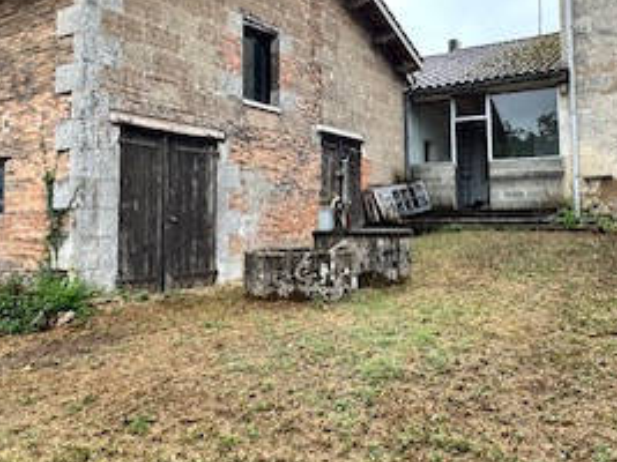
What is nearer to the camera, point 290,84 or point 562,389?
point 562,389

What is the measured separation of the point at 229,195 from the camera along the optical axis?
875cm

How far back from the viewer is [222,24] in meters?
8.60

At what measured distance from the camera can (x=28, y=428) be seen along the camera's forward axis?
3835mm

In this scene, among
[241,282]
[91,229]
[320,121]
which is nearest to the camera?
[91,229]

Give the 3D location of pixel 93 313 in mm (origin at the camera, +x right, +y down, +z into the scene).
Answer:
(-2416, 877, 6773)

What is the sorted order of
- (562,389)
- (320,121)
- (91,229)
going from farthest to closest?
1. (320,121)
2. (91,229)
3. (562,389)

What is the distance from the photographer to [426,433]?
337cm

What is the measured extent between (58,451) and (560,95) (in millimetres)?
12166

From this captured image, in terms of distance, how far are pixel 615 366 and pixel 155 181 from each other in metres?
5.61

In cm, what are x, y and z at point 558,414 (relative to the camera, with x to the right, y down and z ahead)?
(148, 106, 359)

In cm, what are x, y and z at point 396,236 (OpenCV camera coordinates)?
(116, 3, 778)

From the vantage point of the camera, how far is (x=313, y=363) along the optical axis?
458cm

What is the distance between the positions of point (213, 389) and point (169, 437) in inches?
28.4

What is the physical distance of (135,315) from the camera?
6727mm

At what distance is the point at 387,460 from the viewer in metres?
3.11

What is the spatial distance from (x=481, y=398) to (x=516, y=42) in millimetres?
15001

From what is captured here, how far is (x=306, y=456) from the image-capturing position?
3193 millimetres

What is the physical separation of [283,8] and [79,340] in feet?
21.1

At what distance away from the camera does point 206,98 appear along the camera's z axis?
836 cm

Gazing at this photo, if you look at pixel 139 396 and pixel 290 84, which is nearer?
pixel 139 396

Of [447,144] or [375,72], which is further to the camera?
[447,144]

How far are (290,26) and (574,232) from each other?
6.67m
